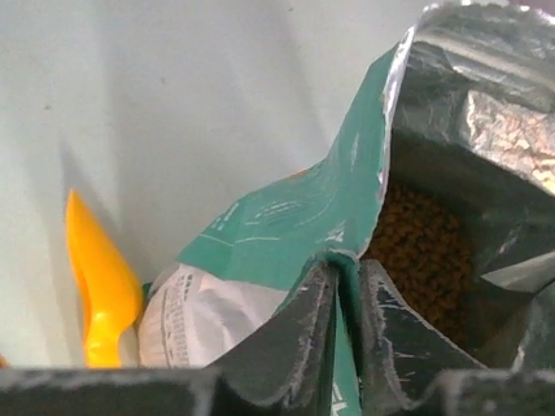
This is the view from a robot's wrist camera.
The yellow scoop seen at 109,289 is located 12.9 inches from the end effector's fingertips.
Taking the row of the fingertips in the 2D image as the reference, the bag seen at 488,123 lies above it.
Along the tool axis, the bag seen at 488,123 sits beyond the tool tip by 3.1 inches.
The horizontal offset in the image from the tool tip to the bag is 2.1 inches right.
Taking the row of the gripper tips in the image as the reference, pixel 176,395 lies below it.
